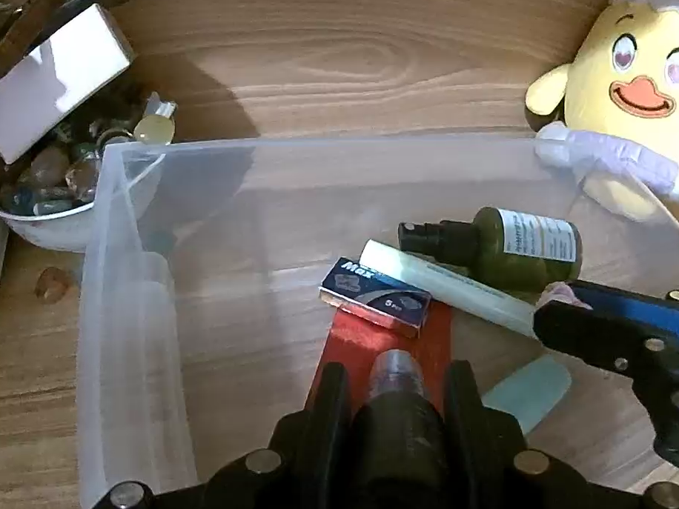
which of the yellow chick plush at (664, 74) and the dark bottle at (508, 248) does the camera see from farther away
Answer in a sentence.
Of the pair the yellow chick plush at (664, 74) and the dark bottle at (508, 248), the one farther out is the yellow chick plush.

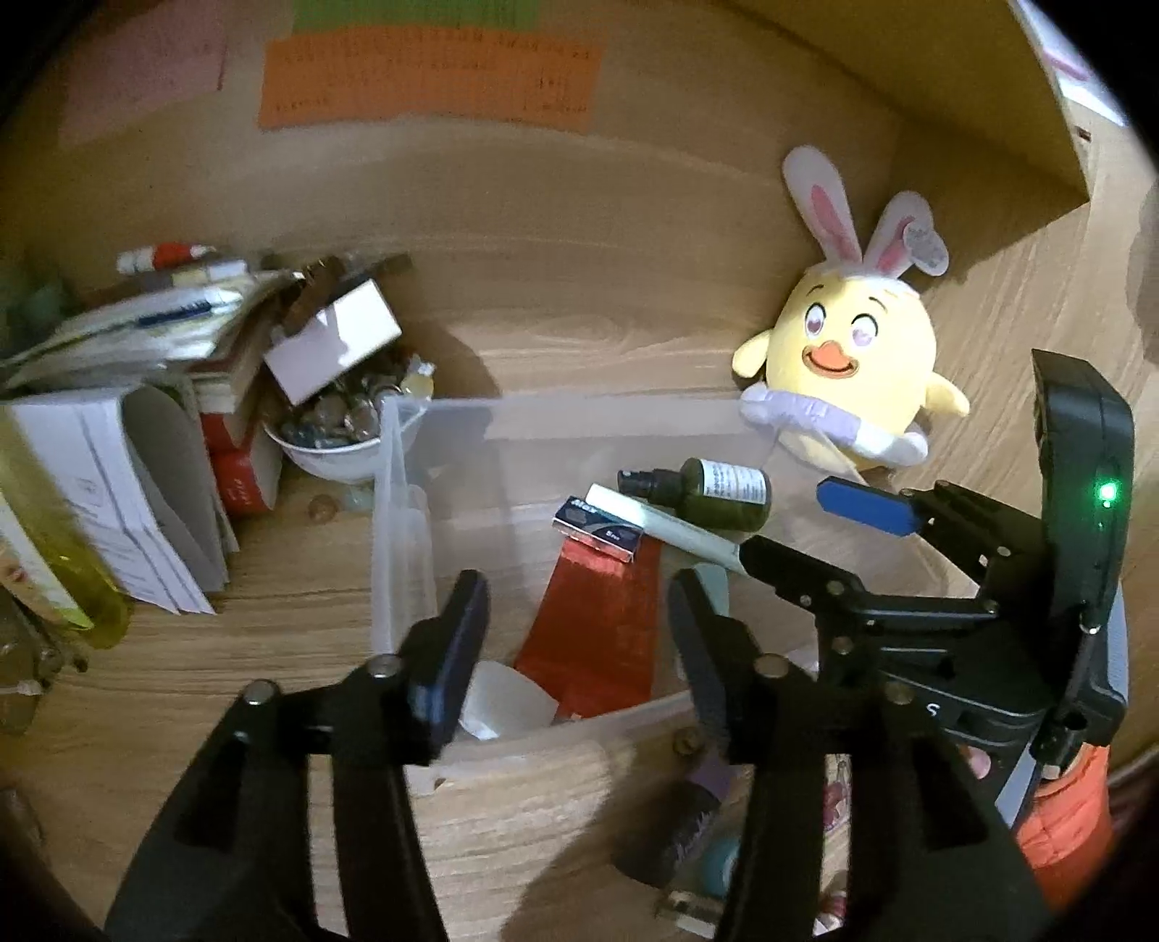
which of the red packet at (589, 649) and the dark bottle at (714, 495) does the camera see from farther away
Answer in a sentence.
Of the pair the red packet at (589, 649) and the dark bottle at (714, 495), the one farther out is the dark bottle.

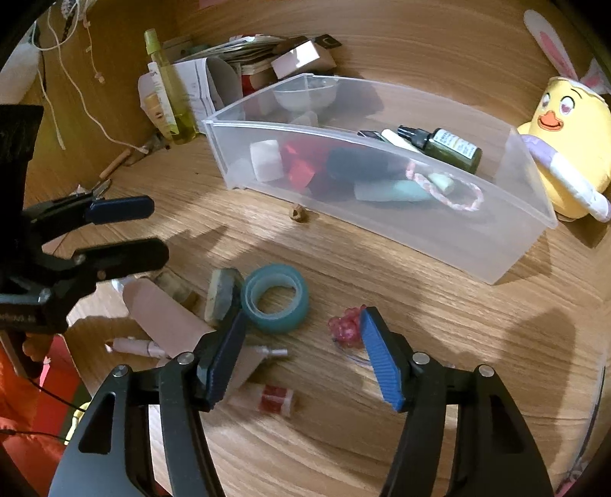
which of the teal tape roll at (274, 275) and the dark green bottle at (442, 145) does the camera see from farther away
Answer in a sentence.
Of the pair the teal tape roll at (274, 275) and the dark green bottle at (442, 145), the one farther out is the dark green bottle.

